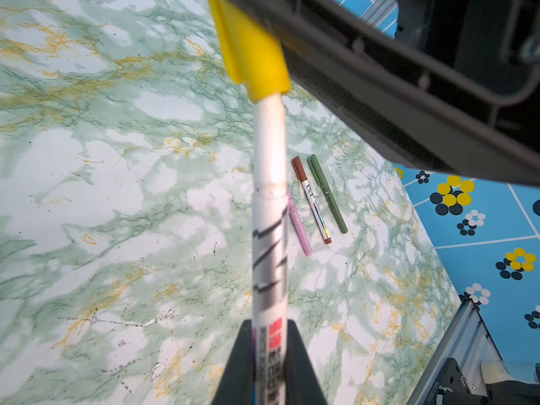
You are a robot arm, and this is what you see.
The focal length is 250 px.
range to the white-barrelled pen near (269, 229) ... 6.2 centimetres
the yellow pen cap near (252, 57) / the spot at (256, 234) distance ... 3.9 centimetres
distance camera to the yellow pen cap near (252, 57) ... 5.6 centimetres
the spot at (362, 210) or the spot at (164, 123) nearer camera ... The spot at (164, 123)
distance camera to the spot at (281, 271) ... 6.5 centimetres
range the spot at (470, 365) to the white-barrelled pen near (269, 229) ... 65.1 centimetres
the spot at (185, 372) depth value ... 22.5 centimetres
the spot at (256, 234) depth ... 6.3 centimetres
